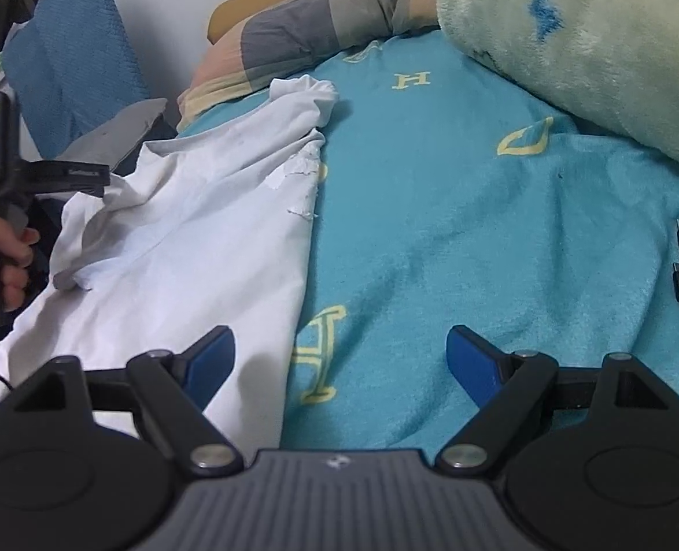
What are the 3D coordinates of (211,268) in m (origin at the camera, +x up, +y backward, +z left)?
(0.003, -0.255, 0.078)

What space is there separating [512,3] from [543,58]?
49mm

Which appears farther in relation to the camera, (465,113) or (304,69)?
(304,69)

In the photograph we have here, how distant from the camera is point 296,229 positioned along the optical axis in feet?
0.810

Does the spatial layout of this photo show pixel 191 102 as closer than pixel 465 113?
No

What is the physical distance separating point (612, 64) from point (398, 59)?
35.2 cm

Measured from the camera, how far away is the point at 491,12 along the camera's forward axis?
27.8cm

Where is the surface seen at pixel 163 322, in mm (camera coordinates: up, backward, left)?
(-28, -229, 100)

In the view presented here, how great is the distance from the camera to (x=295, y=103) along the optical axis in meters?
0.377

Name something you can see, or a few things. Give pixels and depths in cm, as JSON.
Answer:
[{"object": "pale green blanket", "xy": [650, 45], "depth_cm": 15.6}, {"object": "sheet", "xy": [478, 218], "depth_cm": 22.2}, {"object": "shirt", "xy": [195, 242], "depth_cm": 29.3}]

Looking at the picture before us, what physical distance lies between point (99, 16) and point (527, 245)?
3.828 ft

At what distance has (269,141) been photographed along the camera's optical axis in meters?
0.369

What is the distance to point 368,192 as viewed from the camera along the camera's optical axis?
11.01 inches

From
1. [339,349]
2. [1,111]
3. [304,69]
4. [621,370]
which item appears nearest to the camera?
[621,370]

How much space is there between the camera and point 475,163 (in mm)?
268

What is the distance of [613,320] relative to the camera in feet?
0.414

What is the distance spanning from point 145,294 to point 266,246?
92 millimetres

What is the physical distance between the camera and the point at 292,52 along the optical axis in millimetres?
616
